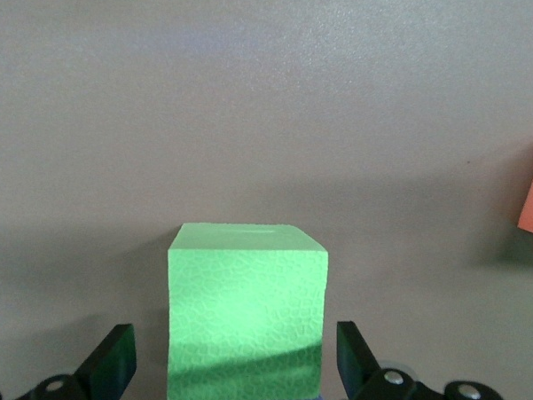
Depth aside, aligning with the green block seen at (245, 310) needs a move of 0.5 centimeters to the right and 2.2 centimeters up.
